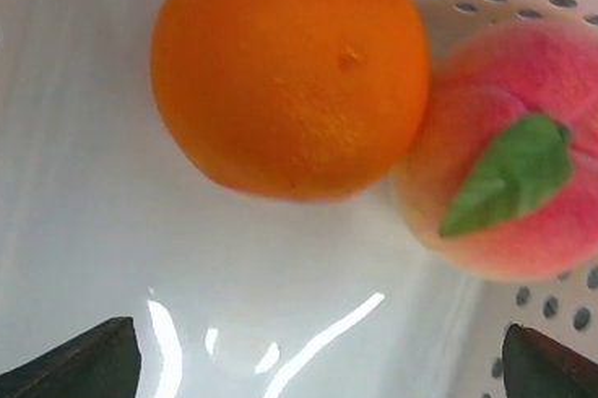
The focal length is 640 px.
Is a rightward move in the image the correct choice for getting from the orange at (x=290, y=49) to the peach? yes
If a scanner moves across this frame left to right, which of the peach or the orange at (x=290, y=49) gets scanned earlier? the orange
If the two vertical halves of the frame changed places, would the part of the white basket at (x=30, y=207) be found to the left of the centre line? no
